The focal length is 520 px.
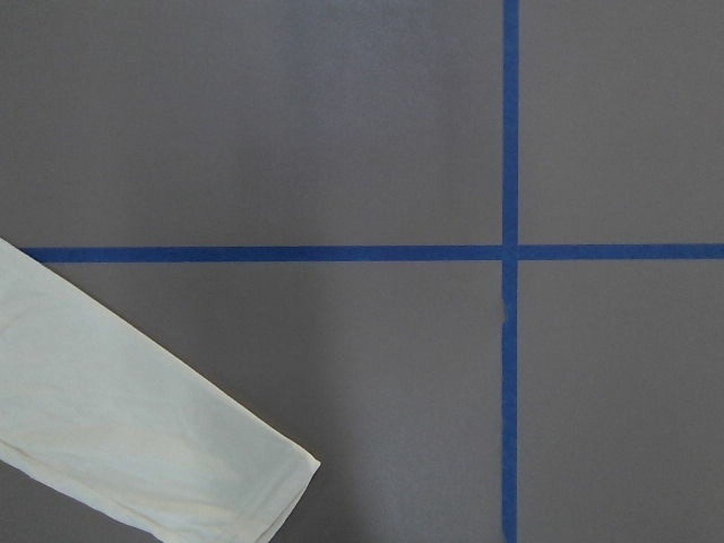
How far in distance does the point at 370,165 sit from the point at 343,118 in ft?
0.116

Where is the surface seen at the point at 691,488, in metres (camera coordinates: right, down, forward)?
(0.213, 0.142, 0.338)

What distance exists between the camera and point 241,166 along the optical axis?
338mm

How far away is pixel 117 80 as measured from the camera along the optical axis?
0.339 m

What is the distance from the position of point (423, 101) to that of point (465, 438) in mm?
219

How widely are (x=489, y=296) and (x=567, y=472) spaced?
0.124 meters

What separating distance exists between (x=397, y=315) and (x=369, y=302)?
0.79 inches

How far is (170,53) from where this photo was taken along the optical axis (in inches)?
13.30

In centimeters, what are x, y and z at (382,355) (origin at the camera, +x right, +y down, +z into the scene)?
(1.3, 5.6, 33.8)

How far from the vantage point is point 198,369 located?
34.0 cm

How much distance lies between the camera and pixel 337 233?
13.30 inches

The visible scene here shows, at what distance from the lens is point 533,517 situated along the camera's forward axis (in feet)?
1.110

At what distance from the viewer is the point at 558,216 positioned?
33.6cm

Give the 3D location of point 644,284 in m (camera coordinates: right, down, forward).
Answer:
(0.181, 0.009, 0.336)

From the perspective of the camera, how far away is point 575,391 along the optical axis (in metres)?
0.338

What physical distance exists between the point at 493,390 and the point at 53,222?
30.6 centimetres

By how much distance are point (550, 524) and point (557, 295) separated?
148 mm

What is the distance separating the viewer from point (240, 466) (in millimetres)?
337
